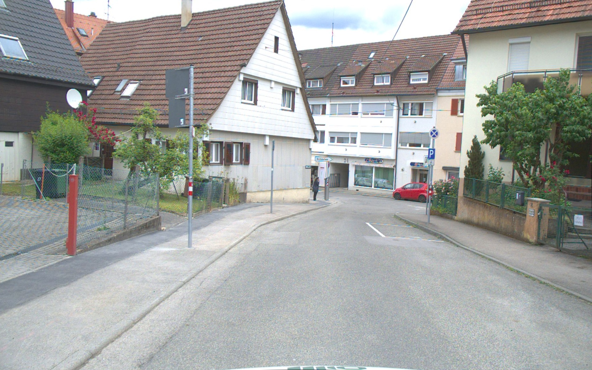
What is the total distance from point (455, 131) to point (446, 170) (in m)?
3.40

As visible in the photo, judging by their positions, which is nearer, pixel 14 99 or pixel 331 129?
pixel 14 99

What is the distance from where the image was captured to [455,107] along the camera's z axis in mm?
43539

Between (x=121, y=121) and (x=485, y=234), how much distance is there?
18309mm

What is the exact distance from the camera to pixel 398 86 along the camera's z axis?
155ft

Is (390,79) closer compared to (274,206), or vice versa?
(274,206)

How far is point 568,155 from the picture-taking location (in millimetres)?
16088

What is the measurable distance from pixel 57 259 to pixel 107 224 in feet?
11.6

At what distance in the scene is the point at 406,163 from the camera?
4693cm

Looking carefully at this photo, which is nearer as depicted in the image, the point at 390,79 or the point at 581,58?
the point at 581,58

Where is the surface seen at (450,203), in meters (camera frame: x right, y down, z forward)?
(7.00, 0.94, 23.32)

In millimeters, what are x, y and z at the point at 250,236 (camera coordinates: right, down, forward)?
(-1397, 1462, 13902)

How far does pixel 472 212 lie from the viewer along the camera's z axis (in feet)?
63.3

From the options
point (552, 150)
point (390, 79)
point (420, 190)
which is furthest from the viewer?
point (390, 79)

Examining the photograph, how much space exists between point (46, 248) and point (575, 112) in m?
14.8

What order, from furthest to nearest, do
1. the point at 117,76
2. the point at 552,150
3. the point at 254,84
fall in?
1. the point at 117,76
2. the point at 254,84
3. the point at 552,150

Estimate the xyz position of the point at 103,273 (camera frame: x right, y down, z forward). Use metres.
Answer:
(-2.94, 1.30, 7.41)

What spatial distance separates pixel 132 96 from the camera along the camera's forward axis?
26.5 metres

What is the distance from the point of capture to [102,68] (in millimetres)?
30074

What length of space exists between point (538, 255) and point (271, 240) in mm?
6626

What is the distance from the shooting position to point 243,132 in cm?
2461

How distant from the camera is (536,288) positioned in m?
8.16

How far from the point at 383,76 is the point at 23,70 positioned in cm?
3334
